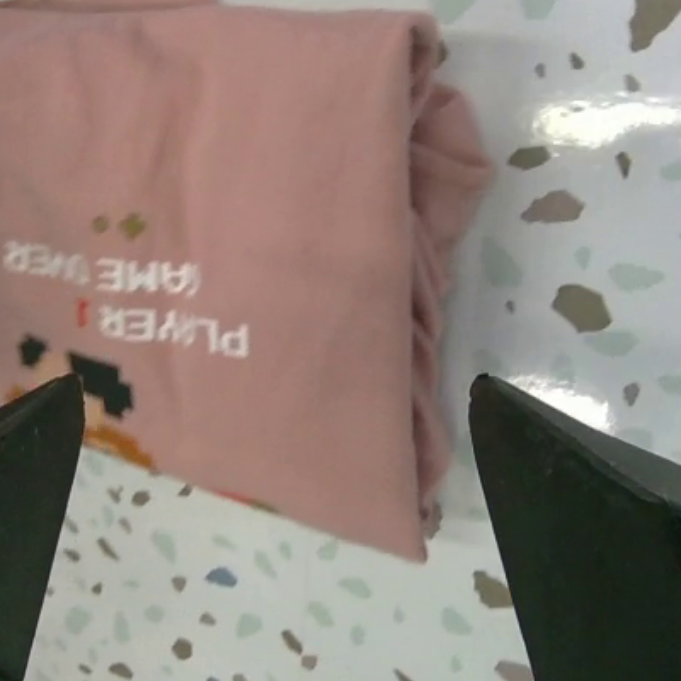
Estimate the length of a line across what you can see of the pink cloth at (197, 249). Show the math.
Physical size: about 19.4 cm
Edge pixels: (165, 470), (233, 7)
Size in pixels = sqrt((233 - 165)^2 + (470 - 7)^2) = 468 px
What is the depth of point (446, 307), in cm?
26.8
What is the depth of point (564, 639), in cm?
10.1
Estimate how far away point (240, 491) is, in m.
0.28
